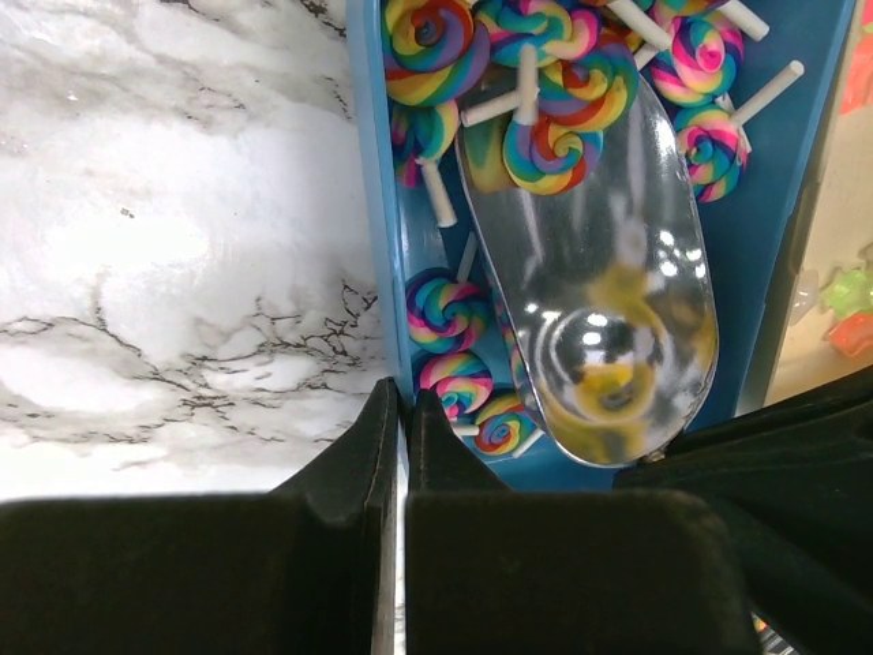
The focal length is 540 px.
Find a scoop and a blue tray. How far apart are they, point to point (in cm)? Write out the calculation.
Scoop: at (598, 272), depth ~ 13.6 cm
Blue tray: at (744, 225), depth ~ 14.9 cm
Gap across the image ~ 4.7 cm
Depth gap = 14.9 - 13.6 = 1.3 cm
Distance = sqrt(gap across the image**2 + depth gap**2) = sqrt(4.7**2 + 1.3**2) = 4.9 cm
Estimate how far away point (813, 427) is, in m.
0.112
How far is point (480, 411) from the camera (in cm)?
16.8
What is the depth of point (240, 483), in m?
0.182
